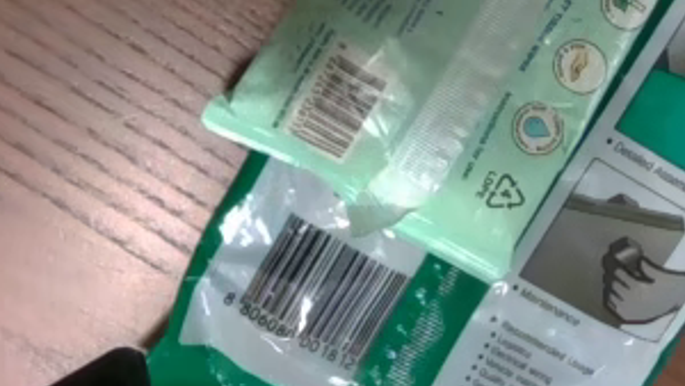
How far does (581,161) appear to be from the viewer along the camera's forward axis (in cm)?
18.9

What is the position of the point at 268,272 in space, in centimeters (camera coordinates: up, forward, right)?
(-2.1, 20.3, -1.9)

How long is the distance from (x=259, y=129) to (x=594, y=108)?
0.079 m

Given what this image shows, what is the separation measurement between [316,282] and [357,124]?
0.052m

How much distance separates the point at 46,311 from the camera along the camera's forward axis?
21.9 cm

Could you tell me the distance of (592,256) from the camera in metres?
0.196

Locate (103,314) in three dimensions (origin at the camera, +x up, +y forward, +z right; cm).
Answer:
(-3.3, 21.9, -6.5)

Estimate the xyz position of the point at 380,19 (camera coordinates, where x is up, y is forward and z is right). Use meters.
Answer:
(0.038, 0.159, 0.008)

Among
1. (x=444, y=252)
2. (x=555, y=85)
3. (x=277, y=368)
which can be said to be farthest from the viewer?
(x=277, y=368)

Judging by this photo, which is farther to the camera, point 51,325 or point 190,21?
point 51,325

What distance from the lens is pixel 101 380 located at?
0.300ft

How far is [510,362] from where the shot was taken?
20.6cm

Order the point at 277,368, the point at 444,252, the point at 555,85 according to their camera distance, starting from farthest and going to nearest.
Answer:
the point at 277,368
the point at 444,252
the point at 555,85

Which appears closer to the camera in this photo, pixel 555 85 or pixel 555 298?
pixel 555 85

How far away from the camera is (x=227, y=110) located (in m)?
0.179

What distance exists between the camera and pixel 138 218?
210mm

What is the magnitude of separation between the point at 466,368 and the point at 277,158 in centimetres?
7.8

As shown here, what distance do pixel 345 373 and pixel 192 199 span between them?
0.063 metres

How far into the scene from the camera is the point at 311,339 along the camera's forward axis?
0.679ft

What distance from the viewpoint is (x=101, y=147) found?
203mm

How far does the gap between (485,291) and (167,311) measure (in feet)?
0.291

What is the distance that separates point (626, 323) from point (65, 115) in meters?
0.160
